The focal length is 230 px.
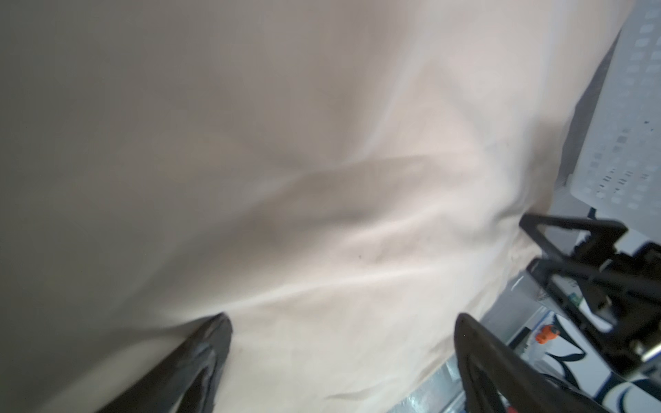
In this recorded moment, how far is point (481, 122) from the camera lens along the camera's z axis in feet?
0.402

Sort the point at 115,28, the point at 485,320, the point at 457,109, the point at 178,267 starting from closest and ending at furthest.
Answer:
1. the point at 115,28
2. the point at 178,267
3. the point at 457,109
4. the point at 485,320

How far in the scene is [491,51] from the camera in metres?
0.107

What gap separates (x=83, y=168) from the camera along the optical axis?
0.062m

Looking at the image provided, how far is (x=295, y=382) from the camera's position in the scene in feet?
0.431

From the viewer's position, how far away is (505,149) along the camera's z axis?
0.152 m

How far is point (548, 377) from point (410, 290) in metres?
0.510

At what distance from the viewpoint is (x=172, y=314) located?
0.082 metres

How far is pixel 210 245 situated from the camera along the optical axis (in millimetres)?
83

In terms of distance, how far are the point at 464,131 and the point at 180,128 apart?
0.123 m

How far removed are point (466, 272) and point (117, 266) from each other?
220mm

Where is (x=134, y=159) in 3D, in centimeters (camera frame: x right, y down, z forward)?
(-5.9, -1.0, 6.7)

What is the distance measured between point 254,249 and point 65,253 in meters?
0.051

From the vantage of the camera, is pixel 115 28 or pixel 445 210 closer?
pixel 115 28

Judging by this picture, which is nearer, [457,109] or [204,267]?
[204,267]

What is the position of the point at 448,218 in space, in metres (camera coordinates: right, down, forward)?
(0.069, 0.012, 0.145)

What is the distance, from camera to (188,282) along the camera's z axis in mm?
81

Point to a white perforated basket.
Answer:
(626, 107)
